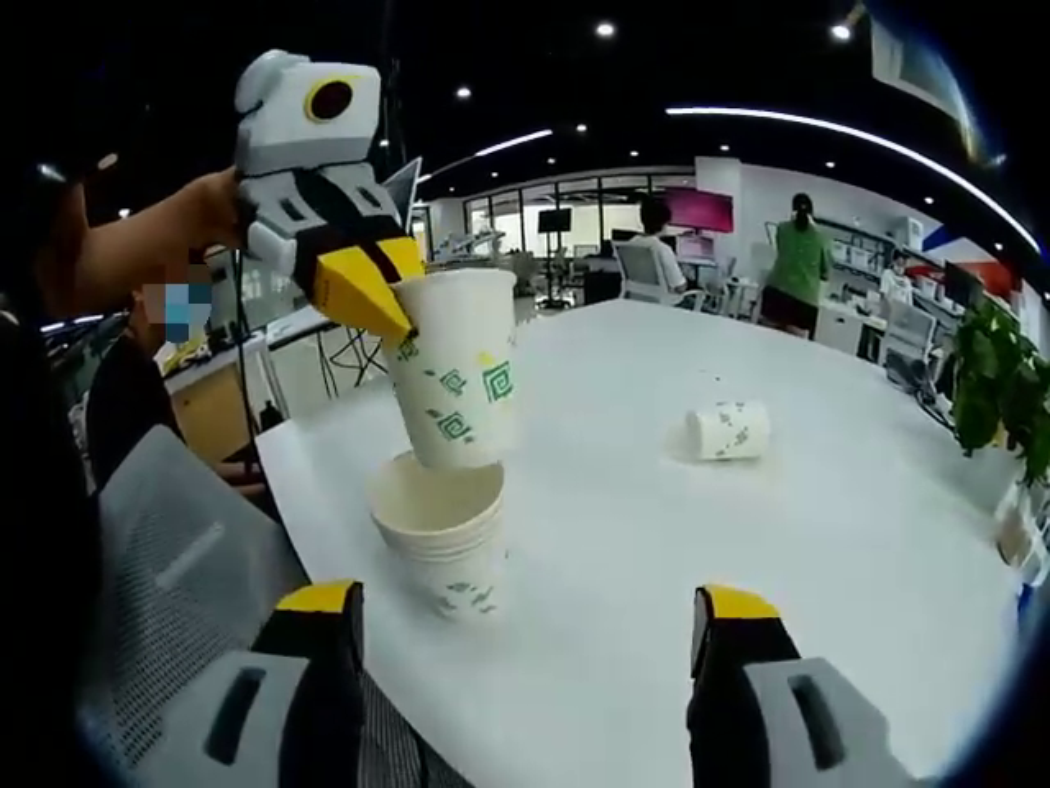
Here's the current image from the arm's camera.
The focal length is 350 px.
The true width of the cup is 2.1 in.
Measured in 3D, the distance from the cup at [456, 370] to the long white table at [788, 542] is 11.6 in.
